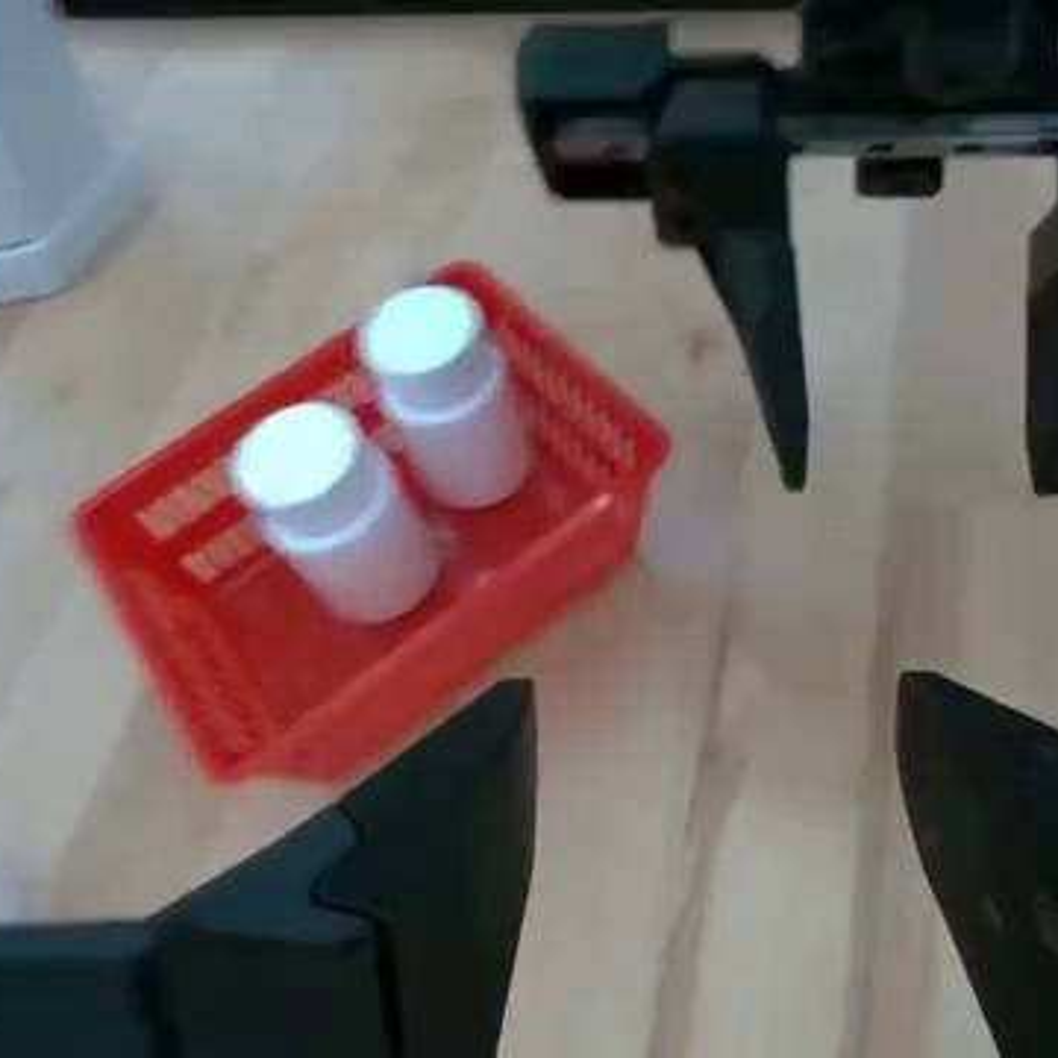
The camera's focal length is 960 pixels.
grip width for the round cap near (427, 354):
3.6 cm.
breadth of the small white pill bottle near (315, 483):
3.9 cm.
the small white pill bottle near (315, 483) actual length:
7.3 cm.
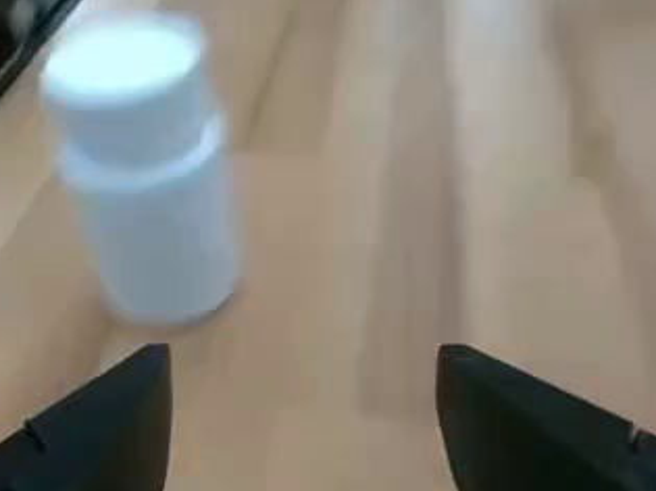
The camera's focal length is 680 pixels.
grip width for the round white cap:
3.5 cm.
